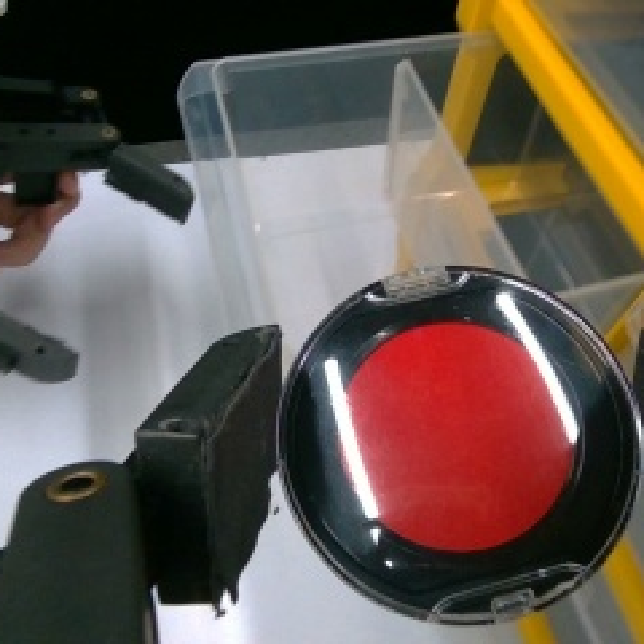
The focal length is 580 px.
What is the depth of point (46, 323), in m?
0.343
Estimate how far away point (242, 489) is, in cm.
7.8
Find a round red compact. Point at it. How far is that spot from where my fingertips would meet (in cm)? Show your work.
Where the fingertips would meet: pixel (444, 366), depth ~ 11.2 cm
Round red compact: pixel (460, 419), depth ~ 8.3 cm
Ahead = object depth - fingertip depth = 8.3 - 11.2 = -2.9 cm
Right of the fingertips ~ 0.0 cm
Down from the fingertips ~ 0.6 cm
Total distance = sqrt(ahead**2 + right**2 + down**2) = sqrt((-2.9)**2 + 0.0**2 + 0.6**2) = 3.0 cm
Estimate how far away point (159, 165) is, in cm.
27.0
